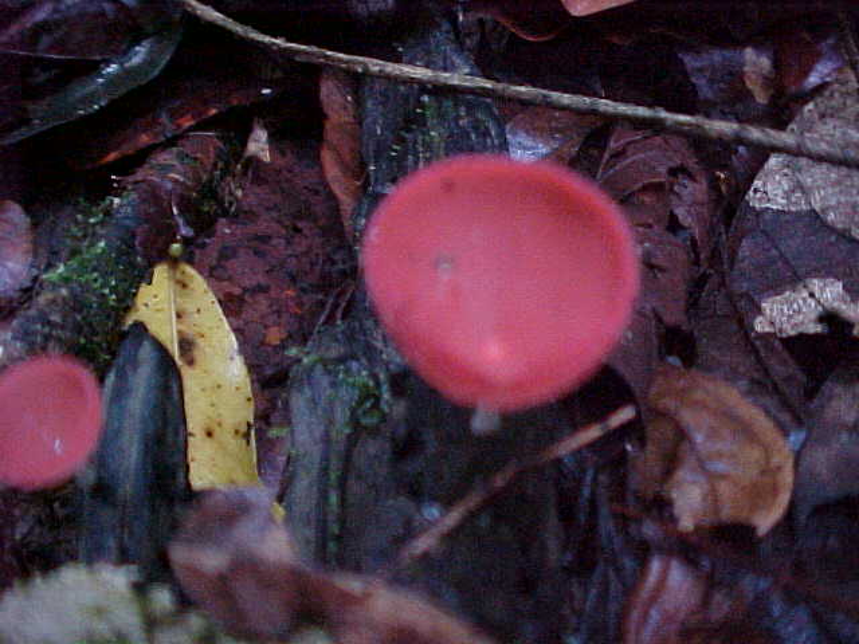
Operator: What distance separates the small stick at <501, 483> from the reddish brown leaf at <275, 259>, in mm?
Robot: 61 mm
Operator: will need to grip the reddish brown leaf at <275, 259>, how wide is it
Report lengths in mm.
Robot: 22 mm
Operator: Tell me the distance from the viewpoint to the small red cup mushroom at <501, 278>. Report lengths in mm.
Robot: 138 mm
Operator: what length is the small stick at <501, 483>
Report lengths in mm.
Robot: 33 mm
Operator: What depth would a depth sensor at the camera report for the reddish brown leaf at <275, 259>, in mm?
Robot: 194 mm
